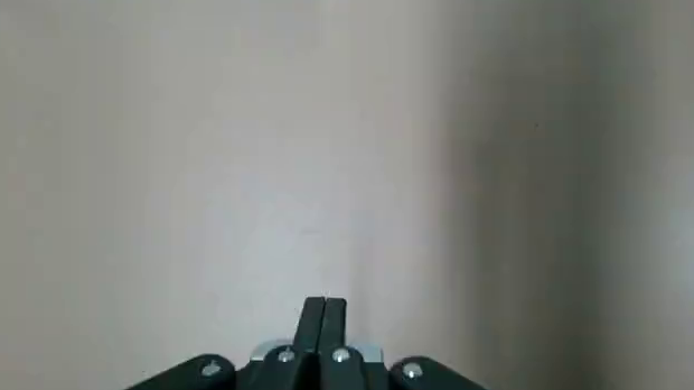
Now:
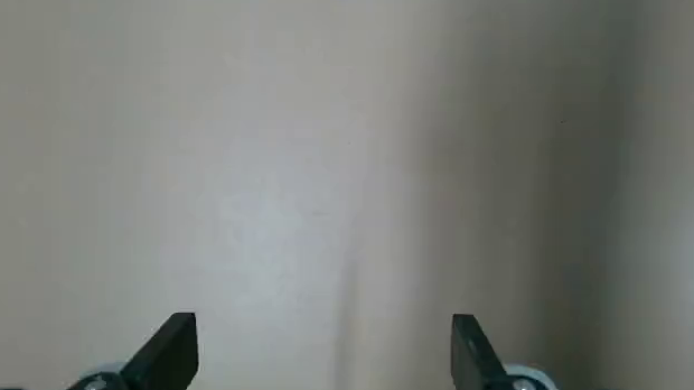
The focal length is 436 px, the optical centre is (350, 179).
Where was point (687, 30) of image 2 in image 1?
[647, 26]
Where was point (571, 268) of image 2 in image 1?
[559, 264]
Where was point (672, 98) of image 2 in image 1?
[640, 91]
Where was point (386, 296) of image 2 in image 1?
[381, 305]
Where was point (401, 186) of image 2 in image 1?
[385, 198]
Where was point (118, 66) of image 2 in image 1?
[116, 110]
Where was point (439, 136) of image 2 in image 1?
[417, 147]
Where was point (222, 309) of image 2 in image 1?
[226, 329]
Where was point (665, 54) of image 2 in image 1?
[628, 50]
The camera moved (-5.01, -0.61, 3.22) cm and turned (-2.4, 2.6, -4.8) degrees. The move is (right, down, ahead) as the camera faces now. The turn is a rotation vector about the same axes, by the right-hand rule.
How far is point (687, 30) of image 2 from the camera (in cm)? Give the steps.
Match in image 1: (647, 26)
Lens distortion: small
Corrected for the turn = (647, 26) rotated by (2.4, -2.6, 4.8) degrees = (635, 34)
Shift in x = 635 - 687 = -52 px
Pixels from centre = 635 - 350 = 285 px
Depth = (focal length × move right - pixels from centre × move ahead) / shift = (436 × (-5.01) - 285 × 3.22) / (-52) = (-2184.36 - 917.7) / (-52) = -3102.06 / (-52) = 59.7 cm
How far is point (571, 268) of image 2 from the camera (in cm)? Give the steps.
Match in image 1: (559, 264)
Lens distortion: small
Corrected for the turn = (559, 264) rotated by (2.4, -2.6, 4.8) degrees = (527, 260)
Shift in x = 527 - 571 = -44 px
Pixels from centre = 527 - 350 = 177 px
Depth = (focal length × move right - pixels from centre × move ahead) / shift = (436 × (-5.01) - 177 × 3.22) / (-44) = (-2184.36 - 569.94) / (-44) = -2754.3 / (-44) = 62.6 cm
